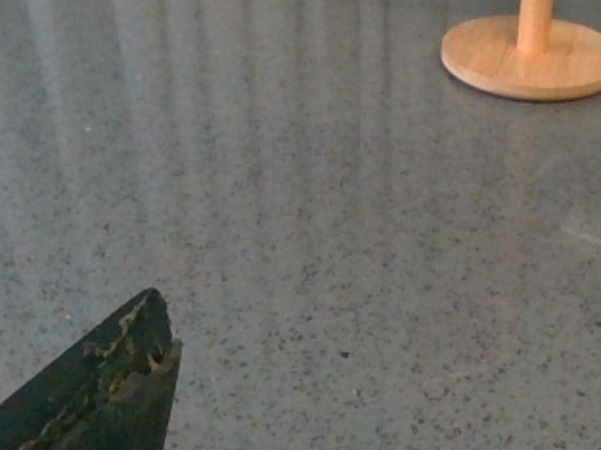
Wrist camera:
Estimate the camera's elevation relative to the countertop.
About 22.0 cm.
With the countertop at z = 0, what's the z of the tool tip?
About 15.2 cm.
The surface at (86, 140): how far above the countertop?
About 0.0 cm.
